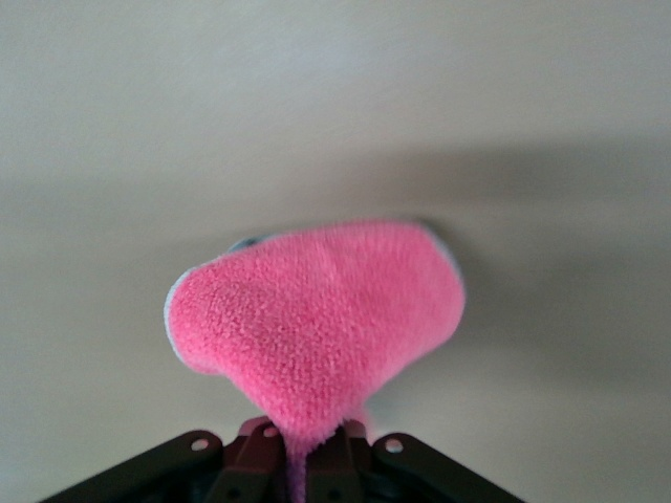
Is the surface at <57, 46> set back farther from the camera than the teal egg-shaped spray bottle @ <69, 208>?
Teal egg-shaped spray bottle not visible.
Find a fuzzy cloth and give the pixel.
<320, 326>
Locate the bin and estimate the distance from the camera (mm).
Not visible.
